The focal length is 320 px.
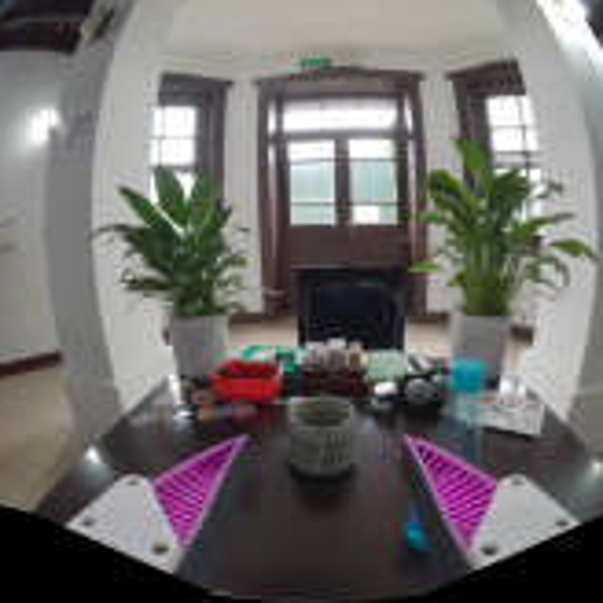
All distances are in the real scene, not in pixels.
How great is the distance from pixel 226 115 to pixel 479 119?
298.8 cm

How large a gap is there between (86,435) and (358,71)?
4153 mm

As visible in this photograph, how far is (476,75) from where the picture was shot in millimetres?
2469

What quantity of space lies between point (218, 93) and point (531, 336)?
4.618m

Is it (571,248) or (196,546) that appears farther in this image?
(571,248)

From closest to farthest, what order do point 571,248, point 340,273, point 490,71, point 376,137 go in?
point 571,248, point 340,273, point 490,71, point 376,137

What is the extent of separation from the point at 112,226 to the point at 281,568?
719 millimetres

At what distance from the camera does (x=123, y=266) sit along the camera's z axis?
1361 millimetres

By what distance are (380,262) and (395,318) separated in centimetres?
283.1

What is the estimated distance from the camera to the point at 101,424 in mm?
1347

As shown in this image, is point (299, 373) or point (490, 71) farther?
point (490, 71)

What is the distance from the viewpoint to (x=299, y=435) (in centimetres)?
40.3

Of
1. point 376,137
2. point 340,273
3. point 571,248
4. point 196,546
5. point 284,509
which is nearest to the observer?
point 196,546

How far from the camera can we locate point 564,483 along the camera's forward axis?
0.924 feet

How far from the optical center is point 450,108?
2882 millimetres

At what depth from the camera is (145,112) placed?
1.327m

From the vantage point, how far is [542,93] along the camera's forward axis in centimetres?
85.5

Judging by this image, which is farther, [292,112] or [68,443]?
[292,112]

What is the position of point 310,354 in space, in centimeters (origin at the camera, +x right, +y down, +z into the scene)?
(2.0, 12.0, 71.9)

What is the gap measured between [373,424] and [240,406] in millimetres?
267

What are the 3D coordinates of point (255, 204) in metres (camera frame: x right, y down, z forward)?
(-0.536, -1.119, 3.555)

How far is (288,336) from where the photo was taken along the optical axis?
10.903 feet

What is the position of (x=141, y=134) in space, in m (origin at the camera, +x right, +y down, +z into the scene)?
(-0.839, -0.869, 1.340)
